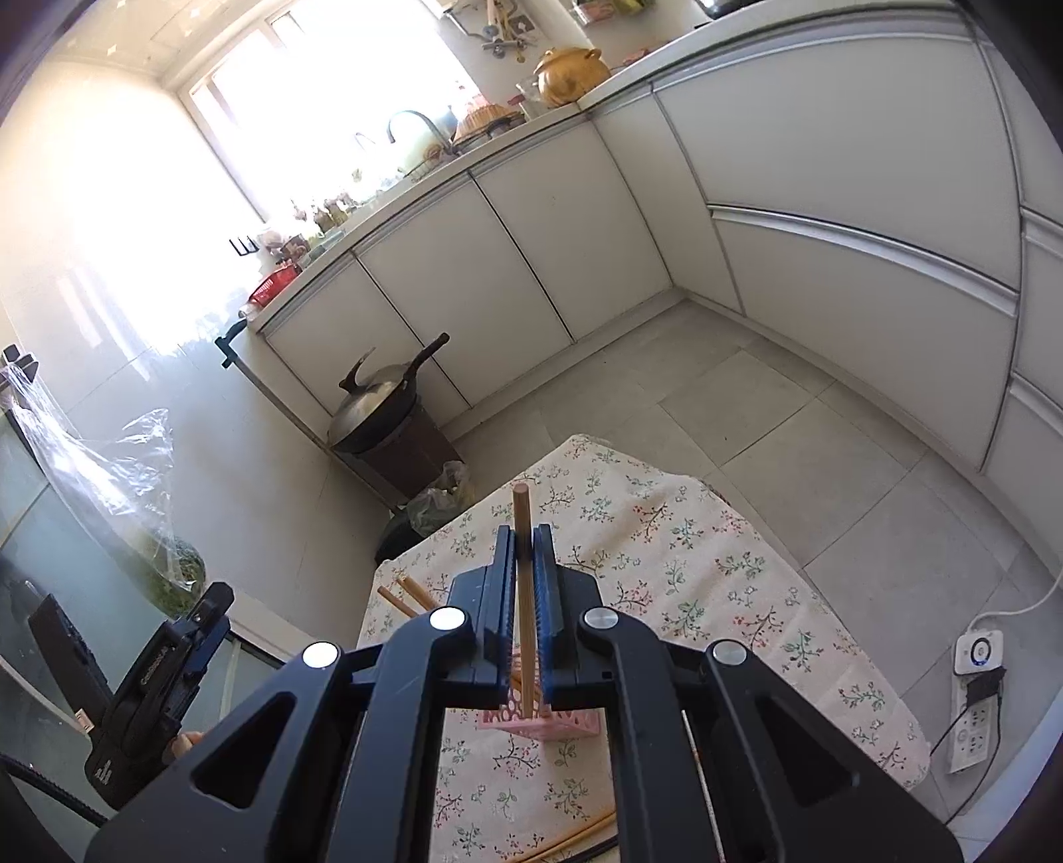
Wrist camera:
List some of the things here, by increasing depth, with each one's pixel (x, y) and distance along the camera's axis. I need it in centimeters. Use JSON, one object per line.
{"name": "pink plastic basket", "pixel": [546, 724], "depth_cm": 27.0}
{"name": "black wok", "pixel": [371, 411], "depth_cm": 96.8}
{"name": "clear plastic bag", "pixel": [452, 493], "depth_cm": 105.2}
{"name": "red plastic basket", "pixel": [276, 282], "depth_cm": 108.0}

